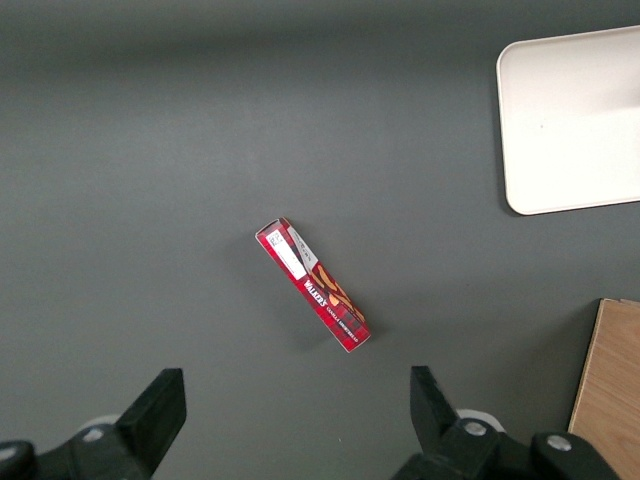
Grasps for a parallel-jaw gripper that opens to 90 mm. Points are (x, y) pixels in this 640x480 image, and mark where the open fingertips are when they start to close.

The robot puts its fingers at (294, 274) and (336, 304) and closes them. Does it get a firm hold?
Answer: No

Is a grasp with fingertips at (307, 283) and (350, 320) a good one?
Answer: No

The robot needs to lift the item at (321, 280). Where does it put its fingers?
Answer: [[296, 306], [334, 272]]

